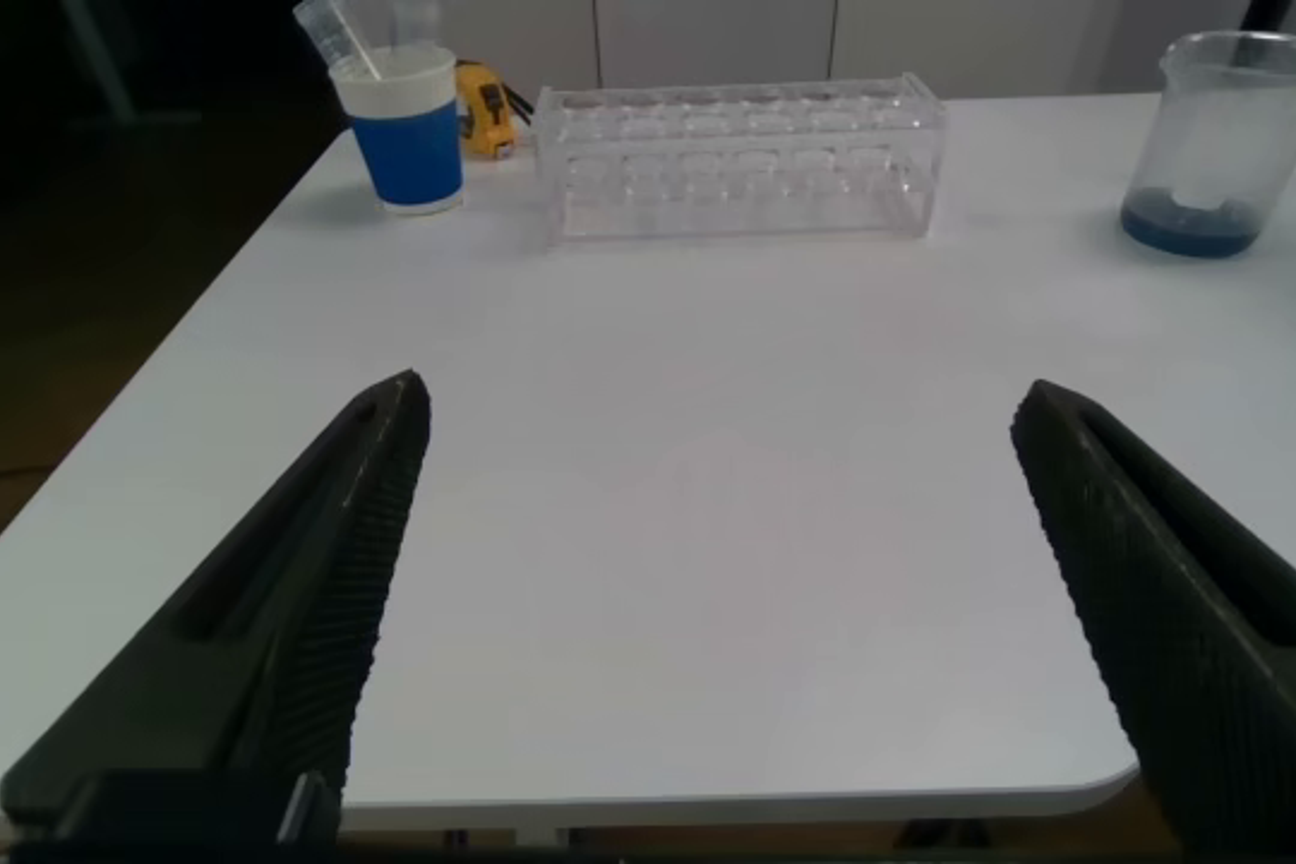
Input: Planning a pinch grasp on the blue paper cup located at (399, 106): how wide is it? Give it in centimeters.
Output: 6.4
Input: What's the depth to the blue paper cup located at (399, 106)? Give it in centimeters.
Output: 47.4
